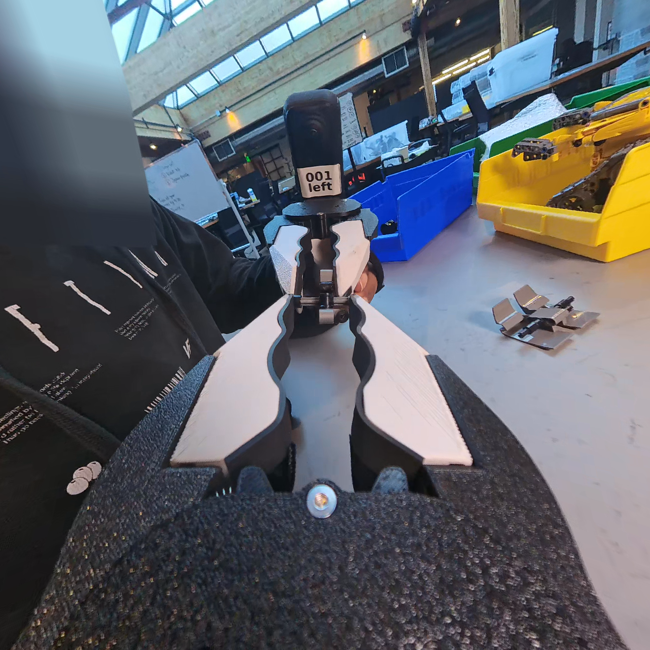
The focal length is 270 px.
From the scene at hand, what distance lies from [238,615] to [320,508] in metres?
0.018

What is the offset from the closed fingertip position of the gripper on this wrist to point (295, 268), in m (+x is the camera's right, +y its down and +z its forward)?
(-0.018, -0.021, 0.017)

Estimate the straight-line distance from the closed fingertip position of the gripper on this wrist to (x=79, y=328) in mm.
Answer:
175

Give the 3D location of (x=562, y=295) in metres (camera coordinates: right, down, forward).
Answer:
(0.222, -0.027, 0.256)

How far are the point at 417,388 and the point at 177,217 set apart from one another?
1.348 ft

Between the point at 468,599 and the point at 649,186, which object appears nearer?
the point at 468,599

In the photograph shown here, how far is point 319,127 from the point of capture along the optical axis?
0.219 meters

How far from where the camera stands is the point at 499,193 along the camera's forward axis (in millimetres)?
409

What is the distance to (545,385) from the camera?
0.189 metres

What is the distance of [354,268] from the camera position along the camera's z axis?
173 millimetres

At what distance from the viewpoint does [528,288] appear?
252 millimetres

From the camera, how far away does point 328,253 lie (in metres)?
0.245

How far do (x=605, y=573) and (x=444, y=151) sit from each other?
5138 mm

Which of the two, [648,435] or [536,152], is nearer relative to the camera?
[648,435]

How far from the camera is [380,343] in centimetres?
10.0

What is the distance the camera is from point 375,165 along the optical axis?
2.629 meters

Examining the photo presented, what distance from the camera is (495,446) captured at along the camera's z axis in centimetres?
6.5

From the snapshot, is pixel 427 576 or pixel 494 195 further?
pixel 494 195

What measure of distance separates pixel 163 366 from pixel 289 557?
0.232m

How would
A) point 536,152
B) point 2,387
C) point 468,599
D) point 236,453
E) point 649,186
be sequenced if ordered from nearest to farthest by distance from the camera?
point 468,599 < point 236,453 < point 2,387 < point 649,186 < point 536,152

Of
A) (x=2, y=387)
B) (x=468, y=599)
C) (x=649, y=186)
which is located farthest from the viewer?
(x=649, y=186)

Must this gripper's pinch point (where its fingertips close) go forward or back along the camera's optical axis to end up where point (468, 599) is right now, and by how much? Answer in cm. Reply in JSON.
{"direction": "back", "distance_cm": 11.2}

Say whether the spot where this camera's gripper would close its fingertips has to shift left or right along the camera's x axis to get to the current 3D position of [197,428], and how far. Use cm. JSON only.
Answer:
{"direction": "left", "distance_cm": 3.2}

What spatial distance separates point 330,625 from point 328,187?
283mm

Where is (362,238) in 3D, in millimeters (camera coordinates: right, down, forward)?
(27, -62, 197)

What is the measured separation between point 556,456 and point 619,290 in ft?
0.597

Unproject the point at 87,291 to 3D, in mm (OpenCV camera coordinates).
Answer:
(-179, -25, 205)
